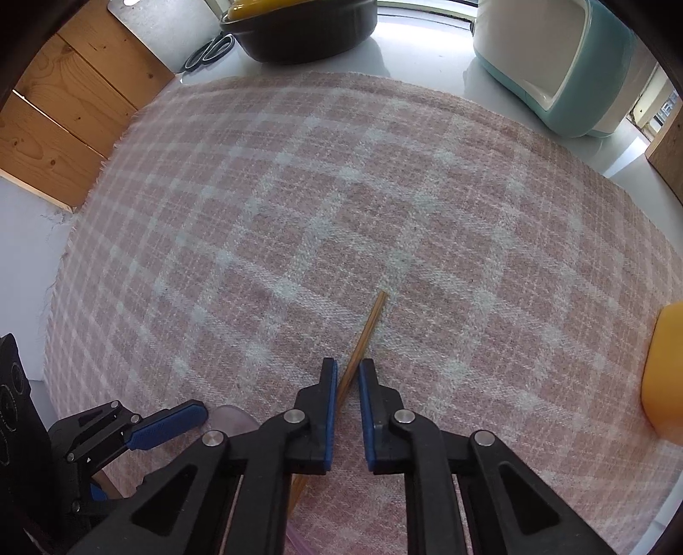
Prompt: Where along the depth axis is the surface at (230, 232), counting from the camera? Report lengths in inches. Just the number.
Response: 6.1

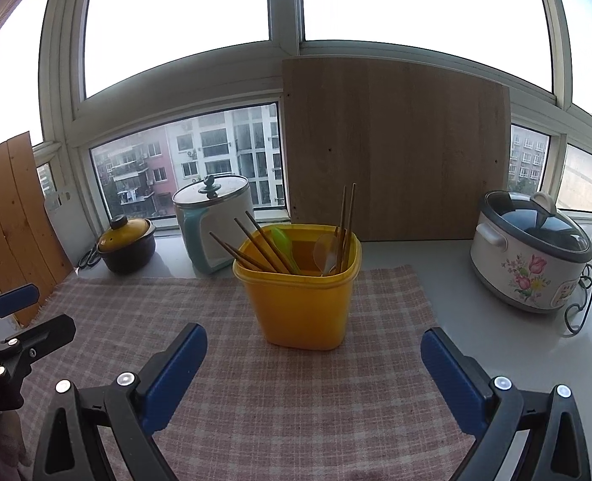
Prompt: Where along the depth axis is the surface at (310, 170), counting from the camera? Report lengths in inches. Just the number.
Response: 20.9

